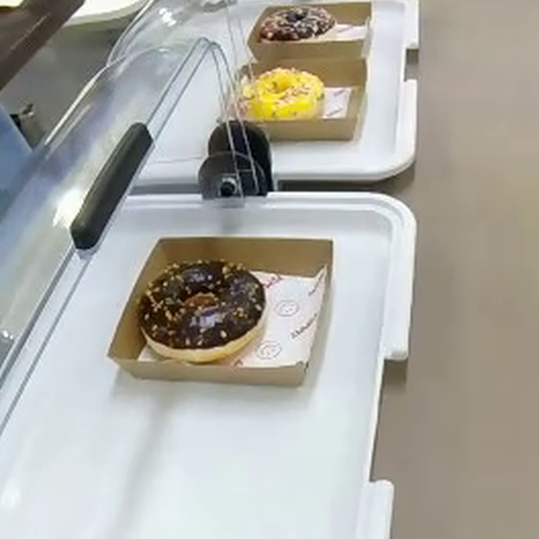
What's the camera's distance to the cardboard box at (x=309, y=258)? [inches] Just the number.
22.1

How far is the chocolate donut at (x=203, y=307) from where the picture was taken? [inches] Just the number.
20.3

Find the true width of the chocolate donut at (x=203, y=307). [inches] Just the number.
3.5

